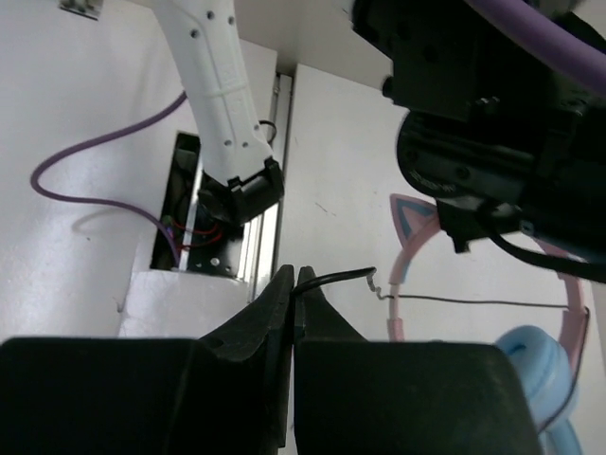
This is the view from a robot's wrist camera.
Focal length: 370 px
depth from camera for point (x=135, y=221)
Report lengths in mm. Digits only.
492
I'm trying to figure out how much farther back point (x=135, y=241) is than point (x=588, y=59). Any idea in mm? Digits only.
384
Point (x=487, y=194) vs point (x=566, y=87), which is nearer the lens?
point (x=566, y=87)
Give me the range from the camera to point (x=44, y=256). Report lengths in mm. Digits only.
444
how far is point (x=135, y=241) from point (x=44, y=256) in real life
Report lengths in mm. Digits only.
102
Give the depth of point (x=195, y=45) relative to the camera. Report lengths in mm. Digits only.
298
